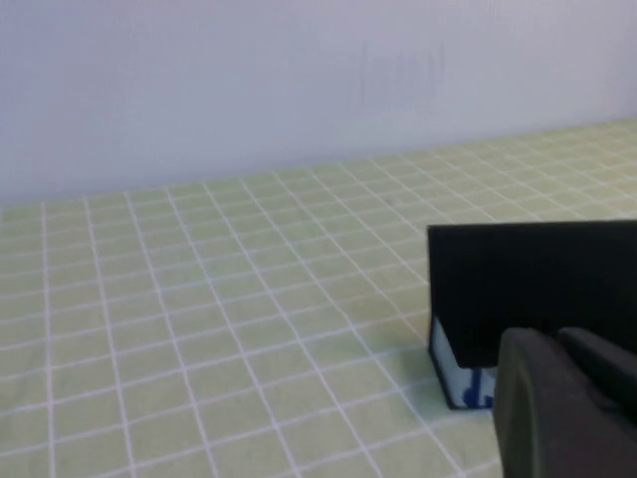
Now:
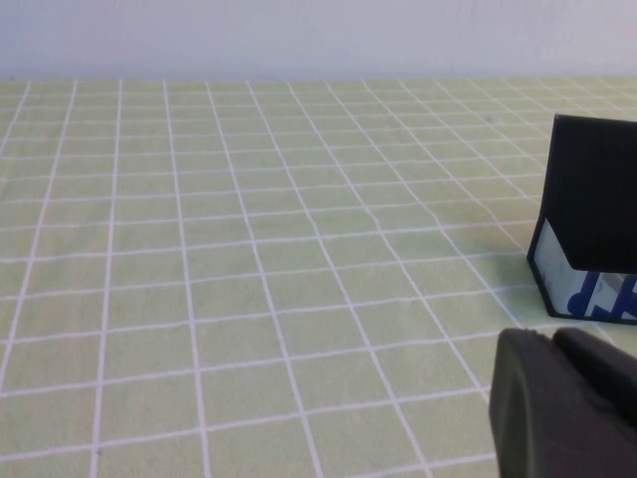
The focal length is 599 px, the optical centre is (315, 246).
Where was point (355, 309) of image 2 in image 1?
[280, 429]
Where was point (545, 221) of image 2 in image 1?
[435, 318]
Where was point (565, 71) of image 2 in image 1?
[455, 138]
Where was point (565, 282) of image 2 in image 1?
[457, 378]
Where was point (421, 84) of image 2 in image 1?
[328, 168]
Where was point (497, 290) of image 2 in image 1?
[404, 388]
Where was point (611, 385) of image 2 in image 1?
on the gripper
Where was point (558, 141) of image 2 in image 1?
[438, 247]
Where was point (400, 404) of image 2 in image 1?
out of view
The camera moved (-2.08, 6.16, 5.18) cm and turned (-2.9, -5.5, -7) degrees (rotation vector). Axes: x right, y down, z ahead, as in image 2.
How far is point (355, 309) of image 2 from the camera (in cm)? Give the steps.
Same point in image 1: (280, 429)
Lens distortion: small
Without the rotation = (280, 429) rotated by (2.9, 5.5, 7) degrees = (318, 394)
Parallax in y = 394 − 309 = 85 px
Pixels from centre = 394 − 246 = 148 px
Depth = (focal length × move down − pixels from centre × move ahead) ÷ parallax = (599 × 6.16 − 148 × 5.18) ÷ 85 = (3689.84 − 766.64) ÷ 85 = 2923.2 ÷ 85 = 34.4 cm
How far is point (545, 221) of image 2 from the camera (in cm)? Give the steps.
Same point in image 1: (435, 318)
Lens distortion: small
Without the rotation = (435, 318) rotated by (2.9, 5.5, 7) degrees = (487, 307)
Parallax in y = 307 − 221 = 86 px
Pixels from centre = 307 − 246 = 61 px
Depth = (focal length × move down − pixels from centre × move ahead) ÷ parallax = (599 × 6.16 − 61 × 5.18) ÷ 86 = (3689.84 − 315.98) ÷ 86 = 3373.86 ÷ 86 = 39.2 cm
